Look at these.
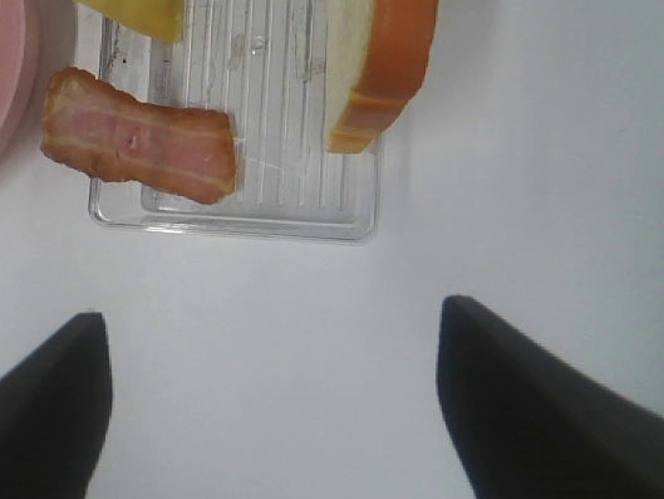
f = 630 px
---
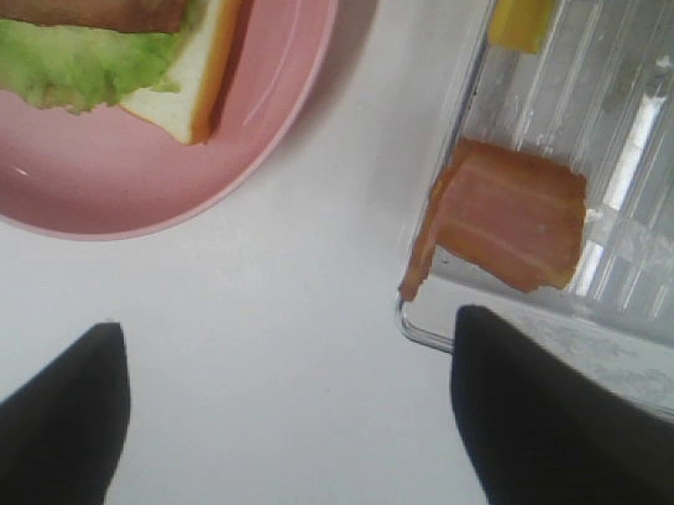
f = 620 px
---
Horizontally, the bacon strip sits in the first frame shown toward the left.
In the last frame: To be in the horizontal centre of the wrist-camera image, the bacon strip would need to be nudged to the left.
